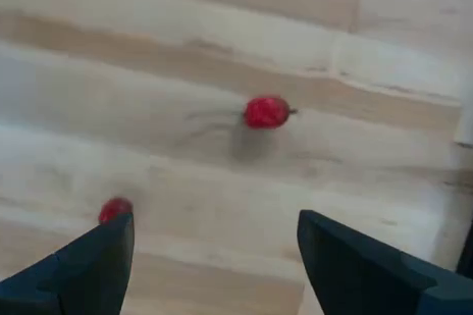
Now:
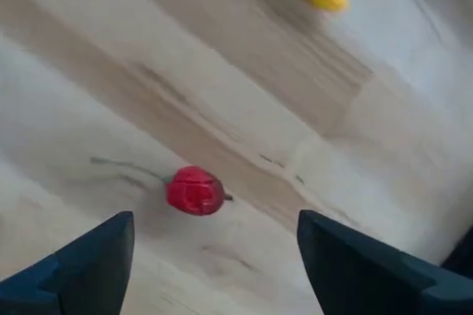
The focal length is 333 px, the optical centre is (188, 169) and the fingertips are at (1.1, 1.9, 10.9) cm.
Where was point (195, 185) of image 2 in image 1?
[265, 110]
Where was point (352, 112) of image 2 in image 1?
[363, 3]
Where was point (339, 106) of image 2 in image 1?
[350, 3]
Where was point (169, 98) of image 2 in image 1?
[222, 54]
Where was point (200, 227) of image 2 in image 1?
[282, 142]
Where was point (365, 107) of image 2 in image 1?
out of view
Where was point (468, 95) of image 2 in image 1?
out of view
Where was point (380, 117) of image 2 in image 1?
out of view
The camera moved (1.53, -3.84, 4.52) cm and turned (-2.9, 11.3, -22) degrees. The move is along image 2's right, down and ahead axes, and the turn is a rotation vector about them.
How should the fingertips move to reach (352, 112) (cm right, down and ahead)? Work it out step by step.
Match in image 1: (363, 3)
Lens distortion: small
Without the rotation = (363, 3) rotated by (2.9, -11.3, 22) degrees = (337, 59)
Disparity in y = 59 - 112 = -53 px
Pixels from centre = 59 - 169 = -110 px
Depth = (focal length * move down - pixels from centre * move ahead) / disparity = (333 * (-3.84) - (-110) * 4.52) / (-53) = (-1278.72 - (-497.2)) / (-53) = -781.52 / (-53) = 14.7 cm
Right of the camera = (x - centre x) * depth / focal length = (352 - 188) * 14.7 / 333 = 7.2 cm
Down from the camera = (y - centre y) * depth / focal length = (112 - 169) * 14.7 / 333 = -2.5 cm
Offset = (right, down, depth) - fingertips = (7.2, -2.5, 14.7) - (1.1, 1.9, 10.9) = (6.1, -4.4, 3.8) cm
Between the fingers? no
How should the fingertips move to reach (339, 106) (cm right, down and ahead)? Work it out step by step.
Match in image 1: (350, 3)
Lens distortion: small
Without the rotation = (350, 3) rotated by (2.9, -11.3, 22) degrees = (327, 54)
Disparity in y = 54 - 106 = -52 px
Pixels from centre = 54 - 169 = -115 px
Depth = (focal length * move down - pixels from centre * move ahead) / disparity = (333 * (-3.84) - (-115) * 4.52) / (-52) = (-1278.72 - (-519.8)) / (-52) = -758.92 / (-52) = 14.6 cm
Right of the camera = (x - centre x) * depth / focal length = (339 - 188) * 14.6 / 333 = 6.6 cm
Down from the camera = (y - centre y) * depth / focal length = (106 - 169) * 14.6 / 333 = -2.8 cm
Offset = (right, down, depth) - fingertips = (6.6, -2.8, 14.6) - (1.1, 1.9, 10.9) = (5.5, -4.7, 3.7) cm
Between the fingers? no
